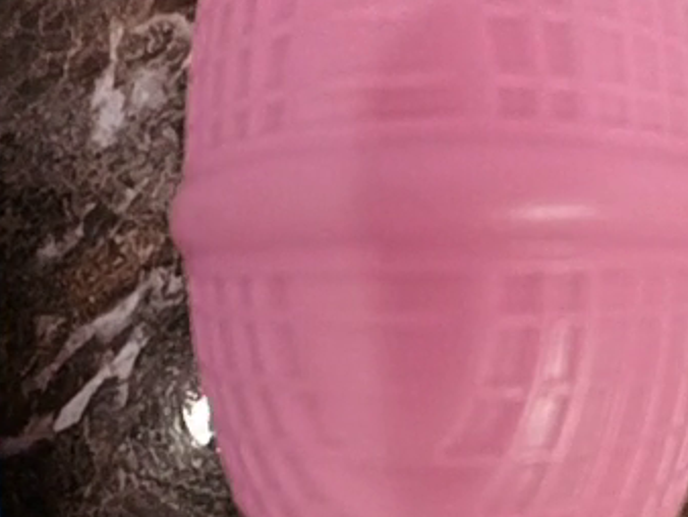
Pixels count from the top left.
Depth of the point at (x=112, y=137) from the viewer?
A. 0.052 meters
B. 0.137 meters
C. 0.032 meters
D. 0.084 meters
B
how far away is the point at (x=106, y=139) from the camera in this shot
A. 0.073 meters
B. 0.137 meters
B
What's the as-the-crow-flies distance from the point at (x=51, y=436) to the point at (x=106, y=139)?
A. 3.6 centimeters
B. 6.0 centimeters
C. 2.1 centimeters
B
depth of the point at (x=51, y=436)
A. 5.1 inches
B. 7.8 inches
A
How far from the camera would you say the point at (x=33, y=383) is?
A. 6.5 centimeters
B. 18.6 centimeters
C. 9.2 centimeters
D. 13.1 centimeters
D
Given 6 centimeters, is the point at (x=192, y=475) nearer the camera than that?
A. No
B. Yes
A
